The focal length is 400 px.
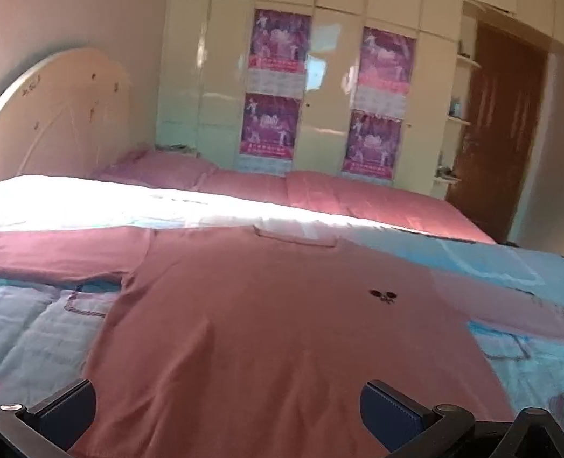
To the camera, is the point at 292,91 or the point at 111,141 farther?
the point at 292,91

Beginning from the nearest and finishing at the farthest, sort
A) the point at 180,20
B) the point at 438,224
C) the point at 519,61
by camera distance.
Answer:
the point at 438,224 → the point at 180,20 → the point at 519,61

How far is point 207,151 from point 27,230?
229.3 centimetres

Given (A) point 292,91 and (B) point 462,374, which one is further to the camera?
(A) point 292,91

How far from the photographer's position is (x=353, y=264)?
683mm

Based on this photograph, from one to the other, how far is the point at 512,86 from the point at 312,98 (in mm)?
1978

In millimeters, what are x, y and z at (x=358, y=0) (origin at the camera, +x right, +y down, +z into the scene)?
(579, -1625, 2507)

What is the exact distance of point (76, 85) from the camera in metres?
1.410

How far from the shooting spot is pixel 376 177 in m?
3.011

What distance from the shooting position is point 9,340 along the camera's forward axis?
0.369 m

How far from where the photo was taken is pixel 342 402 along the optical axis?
14.65 inches

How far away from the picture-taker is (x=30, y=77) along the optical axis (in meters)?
1.075

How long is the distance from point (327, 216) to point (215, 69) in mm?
2135

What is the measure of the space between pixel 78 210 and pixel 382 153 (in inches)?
99.97

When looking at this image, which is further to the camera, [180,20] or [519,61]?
[519,61]

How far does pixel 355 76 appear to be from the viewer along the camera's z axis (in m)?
2.728

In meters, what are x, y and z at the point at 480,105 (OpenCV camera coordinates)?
(1.792, -1.150, 3.206)

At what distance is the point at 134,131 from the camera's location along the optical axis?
236.6 cm

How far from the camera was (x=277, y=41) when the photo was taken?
2.616m

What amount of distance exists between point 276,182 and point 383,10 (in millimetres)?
1567

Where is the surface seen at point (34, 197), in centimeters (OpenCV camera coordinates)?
(-54.7, -8.8, 78.5)

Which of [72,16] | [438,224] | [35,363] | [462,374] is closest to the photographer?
[35,363]

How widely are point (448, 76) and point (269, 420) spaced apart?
3.025 meters
